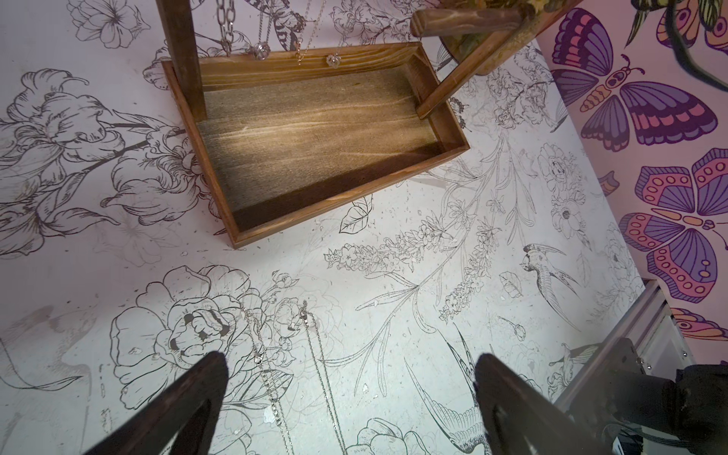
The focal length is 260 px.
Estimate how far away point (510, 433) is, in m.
0.082
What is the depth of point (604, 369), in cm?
38.7
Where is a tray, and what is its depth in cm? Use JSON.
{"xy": [312, 135], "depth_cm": 28.3}
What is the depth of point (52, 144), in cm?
19.3
